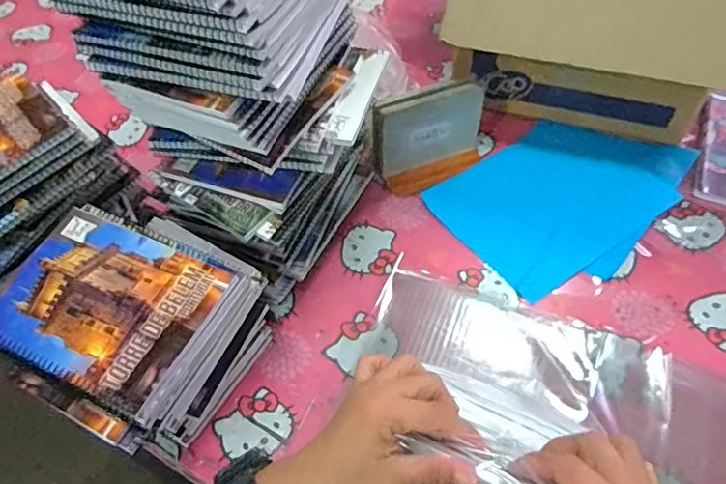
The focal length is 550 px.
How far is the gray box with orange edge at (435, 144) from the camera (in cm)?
75.5
